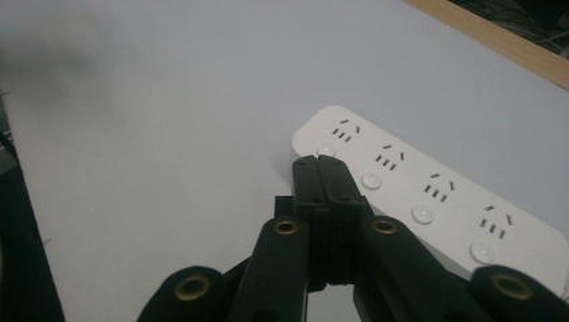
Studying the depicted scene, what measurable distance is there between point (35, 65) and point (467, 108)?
481mm

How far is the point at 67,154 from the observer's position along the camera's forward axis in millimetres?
262

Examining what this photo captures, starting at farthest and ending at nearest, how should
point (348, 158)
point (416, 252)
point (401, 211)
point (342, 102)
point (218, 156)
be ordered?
point (342, 102), point (218, 156), point (348, 158), point (401, 211), point (416, 252)

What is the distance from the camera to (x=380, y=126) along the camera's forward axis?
289mm

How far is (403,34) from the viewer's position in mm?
382

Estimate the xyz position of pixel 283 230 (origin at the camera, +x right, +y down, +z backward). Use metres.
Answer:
(0.000, 0.017, -0.073)

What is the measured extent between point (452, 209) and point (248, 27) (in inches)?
12.67

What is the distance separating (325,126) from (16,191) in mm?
318

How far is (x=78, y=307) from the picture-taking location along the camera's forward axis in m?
0.192

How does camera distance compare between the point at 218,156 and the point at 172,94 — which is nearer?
the point at 218,156

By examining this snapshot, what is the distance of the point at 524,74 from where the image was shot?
0.342m

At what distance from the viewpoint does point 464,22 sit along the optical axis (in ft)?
1.325

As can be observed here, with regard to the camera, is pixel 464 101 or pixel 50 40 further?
pixel 50 40

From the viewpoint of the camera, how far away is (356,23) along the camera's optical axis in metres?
0.395

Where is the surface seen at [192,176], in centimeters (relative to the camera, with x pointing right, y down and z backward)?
(-7.9, 1.4, -25.2)

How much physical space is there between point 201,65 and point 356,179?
0.228m

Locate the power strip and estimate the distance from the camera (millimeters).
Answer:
(430, 195), 210 millimeters

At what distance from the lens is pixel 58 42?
14.04 inches
